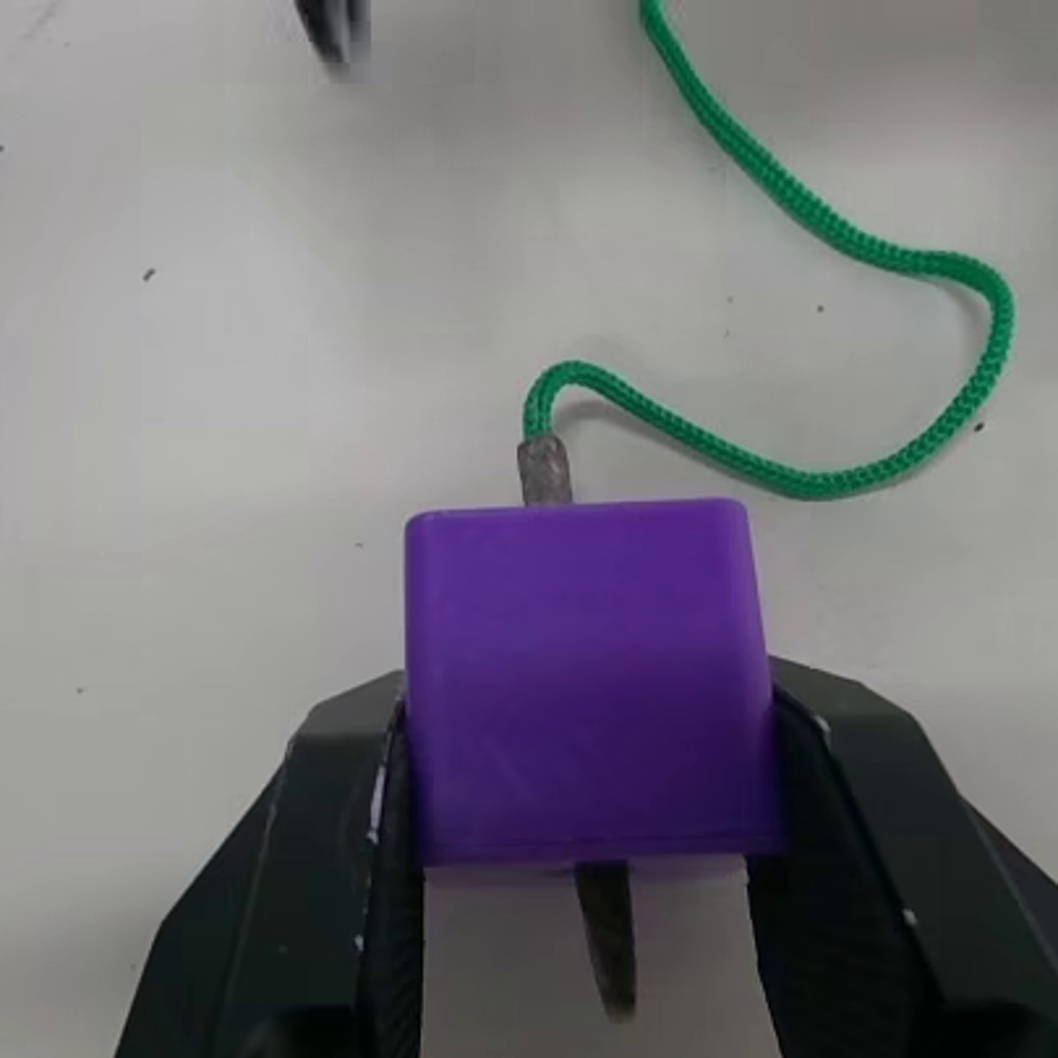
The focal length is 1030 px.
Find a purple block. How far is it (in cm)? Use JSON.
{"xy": [586, 680], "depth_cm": 8.1}
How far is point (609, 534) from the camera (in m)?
0.085
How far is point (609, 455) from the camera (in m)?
0.115
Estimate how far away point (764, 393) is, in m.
0.116
